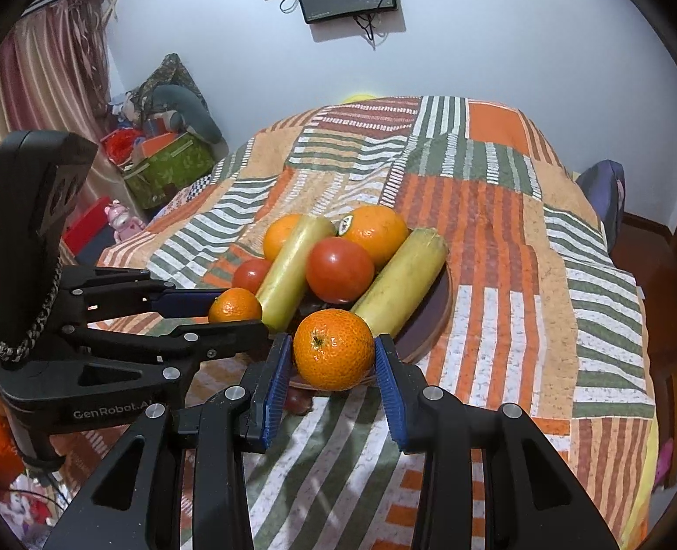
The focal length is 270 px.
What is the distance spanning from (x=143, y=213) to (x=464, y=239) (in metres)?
1.806

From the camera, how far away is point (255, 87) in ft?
3.647

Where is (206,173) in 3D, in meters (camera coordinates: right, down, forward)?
(-0.806, -0.623, 1.437)

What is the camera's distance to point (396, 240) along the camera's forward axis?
0.218 m

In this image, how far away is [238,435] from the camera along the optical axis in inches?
2.47

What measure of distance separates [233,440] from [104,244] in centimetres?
109.5

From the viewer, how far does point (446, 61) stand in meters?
0.798

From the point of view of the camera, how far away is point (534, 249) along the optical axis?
0.220 metres

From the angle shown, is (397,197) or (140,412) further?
(397,197)

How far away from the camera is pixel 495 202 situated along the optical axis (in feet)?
0.948

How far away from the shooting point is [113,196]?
118.2cm

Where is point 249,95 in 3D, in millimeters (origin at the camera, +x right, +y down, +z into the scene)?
(-465, -958, 1154)

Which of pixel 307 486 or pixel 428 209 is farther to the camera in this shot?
pixel 428 209

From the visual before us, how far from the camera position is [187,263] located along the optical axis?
0.352 m

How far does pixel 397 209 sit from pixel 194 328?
27.2 cm

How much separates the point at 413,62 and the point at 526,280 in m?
1.127

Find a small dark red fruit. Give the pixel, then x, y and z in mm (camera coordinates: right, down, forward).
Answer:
[297, 397], at (-27, 83, 169)

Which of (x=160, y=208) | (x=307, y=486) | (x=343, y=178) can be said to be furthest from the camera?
(x=160, y=208)
